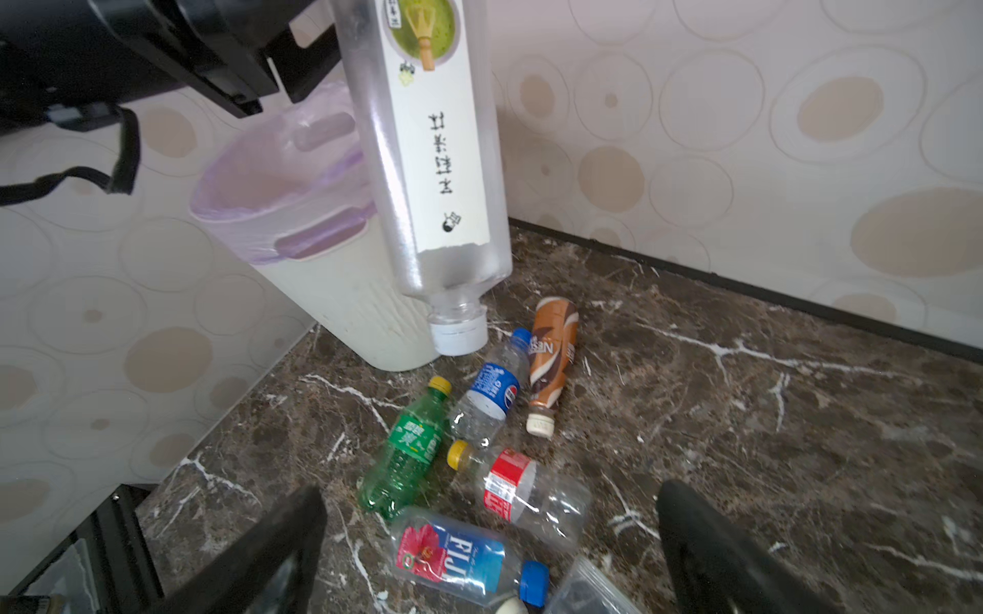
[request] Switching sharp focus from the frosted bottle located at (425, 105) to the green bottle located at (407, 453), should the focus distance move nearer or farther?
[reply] Farther.
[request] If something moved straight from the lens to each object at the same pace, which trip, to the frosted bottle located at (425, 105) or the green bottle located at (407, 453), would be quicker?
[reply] The frosted bottle.
